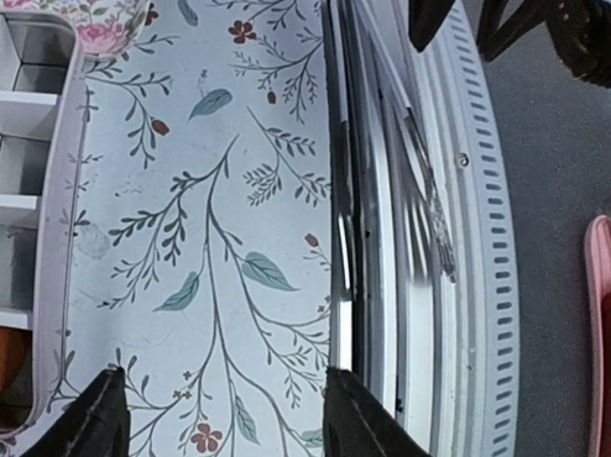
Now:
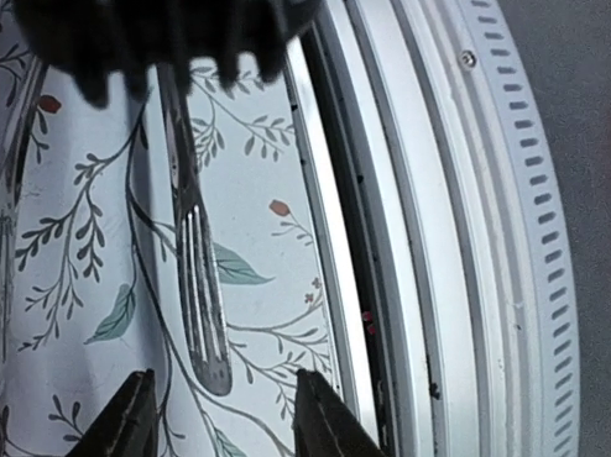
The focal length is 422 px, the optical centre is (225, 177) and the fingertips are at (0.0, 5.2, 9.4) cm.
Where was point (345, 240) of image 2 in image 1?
[351, 274]
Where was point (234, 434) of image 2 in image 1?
[249, 402]
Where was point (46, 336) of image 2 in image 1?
[123, 300]
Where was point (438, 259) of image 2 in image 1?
[415, 304]
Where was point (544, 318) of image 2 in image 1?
[491, 366]
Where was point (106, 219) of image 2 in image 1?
[189, 221]
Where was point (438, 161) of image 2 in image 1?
[426, 231]
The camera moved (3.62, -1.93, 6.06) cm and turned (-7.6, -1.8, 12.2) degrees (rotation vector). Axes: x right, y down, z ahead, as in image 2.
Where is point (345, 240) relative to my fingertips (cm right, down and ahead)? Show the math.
Same point in image 1: (351, 274)
Lens distortion: small
Without the rotation = (351, 274) rotated by (7.6, 1.8, -12.2) degrees = (375, 188)
Disparity in y = 188 - 240 = -52 px
Pixels from centre = 188 - 177 = 11 px
Depth = (focal length × move down - pixels from centre × move ahead) / disparity = (422 × (-1.93) - 11 × 6.06) / (-52) = (-814.46 - 66.66) / (-52) = -881.12 / (-52) = 16.9 cm
Right of the camera ≈ 5.0 cm
Down from the camera ≈ 2.6 cm
Offset = (right, down, depth) - fingertips = (5.0, 2.6, 16.9) - (0.0, 5.2, 9.4) = (5.0, -2.6, 7.5) cm
Is that point where the fingertips would close? no
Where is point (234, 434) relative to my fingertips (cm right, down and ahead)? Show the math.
Same point in image 1: (249, 402)
Lens distortion: large, but it mostly cancels out here
Without the rotation = (249, 402) rotated by (7.6, 1.8, -12.2) degrees = (299, 325)
Disparity in y = 325 - 434 = -109 px
Pixels from centre = 325 - 177 = 148 px
Depth = (focal length × move down - pixels from centre × move ahead) / disparity = (422 × (-1.93) - 148 × 6.06) / (-109) = (-814.46 - 896.88) / (-109) = -1711.34 / (-109) = 15.7 cm
Right of the camera ≈ 0.4 cm
Down from the camera ≈ 11.0 cm
Offset = (right, down, depth) - fingertips = (0.4, 11.0, 15.7) - (0.0, 5.2, 9.4) = (0.4, 5.8, 6.3) cm
Is that point where the fingertips would close? no
